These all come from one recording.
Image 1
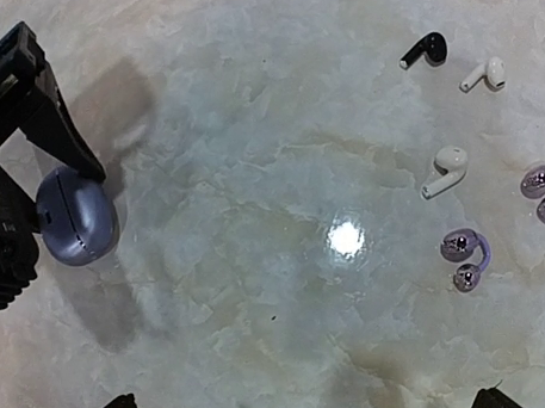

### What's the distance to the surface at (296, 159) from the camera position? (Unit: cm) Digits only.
22.5

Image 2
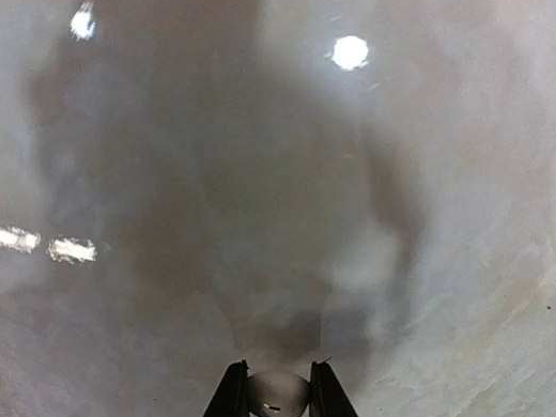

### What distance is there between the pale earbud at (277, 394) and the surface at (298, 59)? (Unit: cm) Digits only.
7.9

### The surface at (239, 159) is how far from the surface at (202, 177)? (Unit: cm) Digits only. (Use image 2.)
0.9

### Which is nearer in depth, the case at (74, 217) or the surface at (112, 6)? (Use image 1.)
case at (74, 217)

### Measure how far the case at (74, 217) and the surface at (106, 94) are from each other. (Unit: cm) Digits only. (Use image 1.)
10.1

